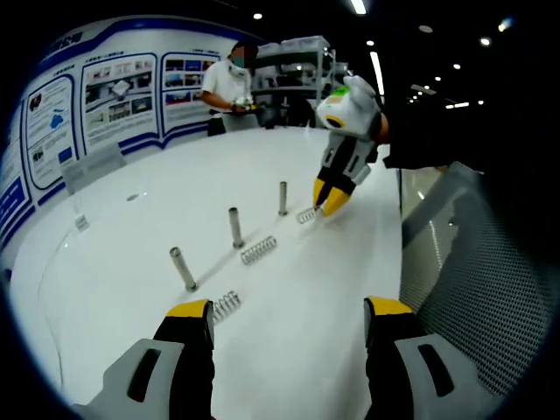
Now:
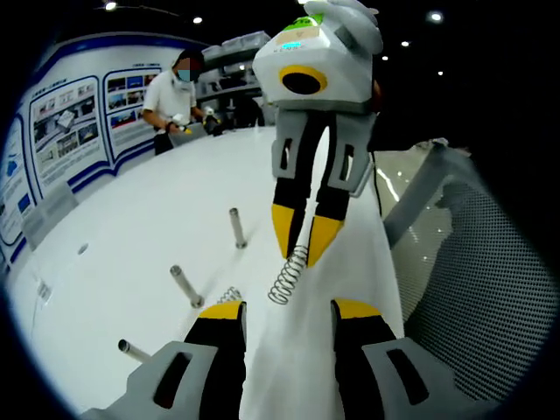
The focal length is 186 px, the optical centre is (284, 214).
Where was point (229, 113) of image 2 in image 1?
[283, 110]
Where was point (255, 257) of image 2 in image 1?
[294, 222]
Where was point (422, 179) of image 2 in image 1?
[439, 187]
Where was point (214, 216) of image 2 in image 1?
[264, 190]
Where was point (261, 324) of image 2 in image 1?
[288, 266]
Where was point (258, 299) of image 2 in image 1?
[290, 250]
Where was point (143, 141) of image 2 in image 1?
[195, 121]
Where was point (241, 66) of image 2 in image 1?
[299, 67]
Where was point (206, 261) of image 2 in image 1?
[253, 218]
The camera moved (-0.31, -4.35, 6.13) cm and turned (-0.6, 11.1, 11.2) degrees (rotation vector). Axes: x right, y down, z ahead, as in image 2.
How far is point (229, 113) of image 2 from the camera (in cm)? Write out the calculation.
Match in image 1: (283, 110)
Lens distortion: too large to triangulate
Estimated depth ≈ 225.2 cm
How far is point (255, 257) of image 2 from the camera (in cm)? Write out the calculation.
Match in image 1: (294, 222)
Lens distortion: small
With the camera's turn undone = (294, 222) rotated by (0.6, -11.1, -11.2) degrees = (259, 222)
Parallax in y = 222 − 257 = -35 px
Pixels from centre = 222 − 214 = 8 px
Depth = (focal length × move down − pixels from centre × move ahead) ÷ parallax = (186 × (-4.35) − 8 × 6.13) ÷ (-35) = (-809.1 − 49.04) ÷ (-35) = -858.14 ÷ (-35) = 24.5 cm
